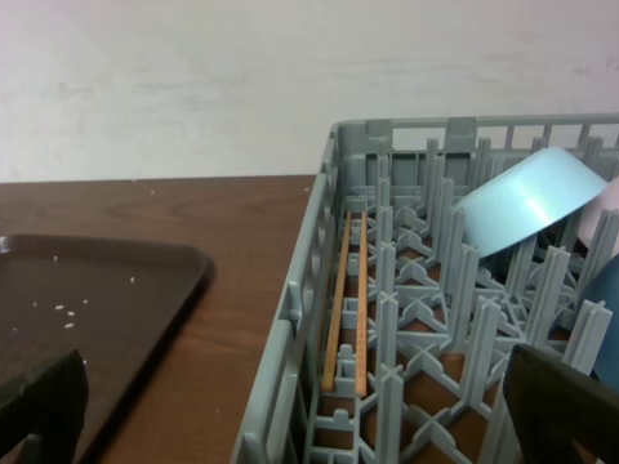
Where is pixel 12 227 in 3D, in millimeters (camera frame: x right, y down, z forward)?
(-391, -6, 531)

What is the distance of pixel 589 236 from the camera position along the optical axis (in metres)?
0.349

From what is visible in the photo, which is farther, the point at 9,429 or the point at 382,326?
the point at 382,326

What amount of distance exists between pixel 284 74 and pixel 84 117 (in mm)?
311

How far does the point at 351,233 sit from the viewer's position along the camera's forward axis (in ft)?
1.459

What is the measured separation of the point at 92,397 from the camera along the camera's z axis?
11.63 inches

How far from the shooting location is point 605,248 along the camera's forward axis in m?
0.311

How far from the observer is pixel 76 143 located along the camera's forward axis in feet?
2.074

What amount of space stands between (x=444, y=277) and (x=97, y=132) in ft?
1.784

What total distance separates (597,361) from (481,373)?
0.199 ft

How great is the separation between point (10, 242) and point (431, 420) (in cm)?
49.5

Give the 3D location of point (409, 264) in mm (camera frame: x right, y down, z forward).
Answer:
(91, 30, 388)

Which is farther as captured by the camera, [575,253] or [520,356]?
[575,253]

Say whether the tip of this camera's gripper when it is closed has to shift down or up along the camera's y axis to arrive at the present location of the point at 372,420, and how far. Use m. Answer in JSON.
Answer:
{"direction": "down", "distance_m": 0.085}

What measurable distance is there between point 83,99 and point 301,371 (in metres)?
0.556

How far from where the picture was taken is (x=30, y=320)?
0.369m

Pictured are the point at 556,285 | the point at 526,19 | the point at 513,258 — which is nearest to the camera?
the point at 556,285

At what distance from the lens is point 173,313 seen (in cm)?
35.7

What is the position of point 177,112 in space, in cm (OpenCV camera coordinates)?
(-19.1, -17.2, 59.6)

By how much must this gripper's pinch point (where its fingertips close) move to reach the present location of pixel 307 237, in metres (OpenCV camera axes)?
(0.002, -0.031, 0.183)

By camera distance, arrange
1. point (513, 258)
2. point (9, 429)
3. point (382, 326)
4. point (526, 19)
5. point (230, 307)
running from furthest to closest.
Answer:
point (526, 19)
point (230, 307)
point (513, 258)
point (382, 326)
point (9, 429)

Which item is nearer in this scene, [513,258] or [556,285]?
[556,285]

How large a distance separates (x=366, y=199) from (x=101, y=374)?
1.101 feet

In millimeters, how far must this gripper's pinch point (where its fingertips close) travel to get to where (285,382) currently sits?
113

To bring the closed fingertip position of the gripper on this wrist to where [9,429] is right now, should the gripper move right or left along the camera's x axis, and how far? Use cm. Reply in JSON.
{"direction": "left", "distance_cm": 4.6}

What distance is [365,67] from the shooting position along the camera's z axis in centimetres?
54.5

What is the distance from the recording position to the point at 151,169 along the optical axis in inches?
25.39
